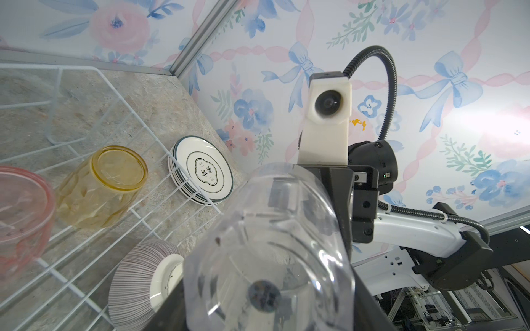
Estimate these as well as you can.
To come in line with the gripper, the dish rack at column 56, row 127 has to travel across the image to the right.
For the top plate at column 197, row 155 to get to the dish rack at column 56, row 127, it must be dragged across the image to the left.
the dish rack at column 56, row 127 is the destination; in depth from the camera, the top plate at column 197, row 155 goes closer
